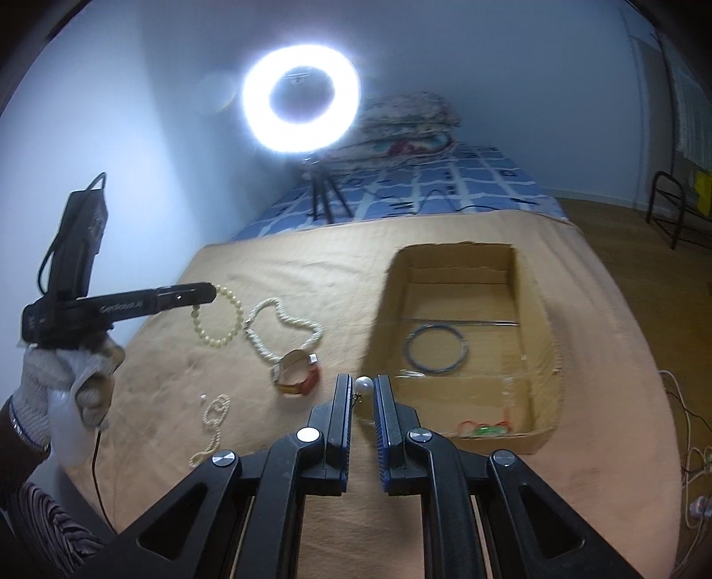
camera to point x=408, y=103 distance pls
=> 838 millimeters
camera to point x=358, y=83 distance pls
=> 466 millimeters
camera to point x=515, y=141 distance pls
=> 1175 millimeters
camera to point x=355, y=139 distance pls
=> 1006 millimeters
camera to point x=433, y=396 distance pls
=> 257 millimeters
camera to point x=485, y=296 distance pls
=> 345 millimeters
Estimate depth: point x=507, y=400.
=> 229 millimeters
